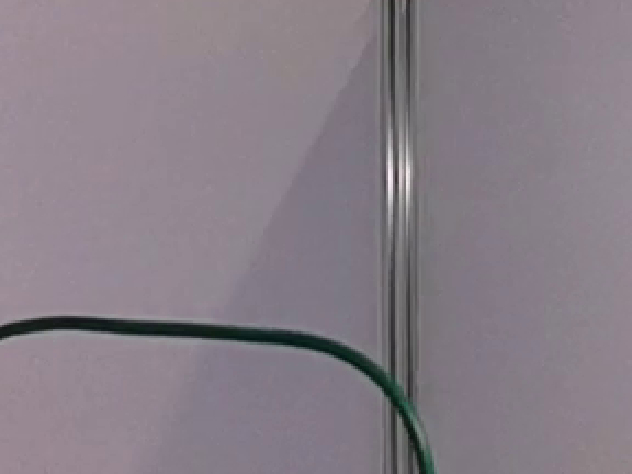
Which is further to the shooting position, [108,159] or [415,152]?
[415,152]

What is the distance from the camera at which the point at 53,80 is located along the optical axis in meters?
0.58

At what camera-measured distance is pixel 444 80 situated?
0.86m

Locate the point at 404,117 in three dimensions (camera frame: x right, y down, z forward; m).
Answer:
(0.106, -0.143, 0.883)

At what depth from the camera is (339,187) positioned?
82.7 cm

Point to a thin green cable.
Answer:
[222,332]

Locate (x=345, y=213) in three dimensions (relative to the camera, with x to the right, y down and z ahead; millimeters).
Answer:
(33, -26, 835)

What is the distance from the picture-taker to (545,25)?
2.510ft

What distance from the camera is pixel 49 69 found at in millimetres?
573

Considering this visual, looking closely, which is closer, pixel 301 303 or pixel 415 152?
pixel 301 303

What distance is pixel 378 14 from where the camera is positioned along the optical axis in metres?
0.87

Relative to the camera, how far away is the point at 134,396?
2.094 ft

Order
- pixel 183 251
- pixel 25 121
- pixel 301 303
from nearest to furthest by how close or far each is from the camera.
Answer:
pixel 25 121
pixel 183 251
pixel 301 303

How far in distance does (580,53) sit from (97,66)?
1.592 ft

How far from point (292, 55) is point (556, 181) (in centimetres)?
30.9

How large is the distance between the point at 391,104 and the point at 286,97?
0.17 meters

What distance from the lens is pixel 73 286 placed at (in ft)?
1.96

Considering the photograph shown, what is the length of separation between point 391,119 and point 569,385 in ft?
1.22
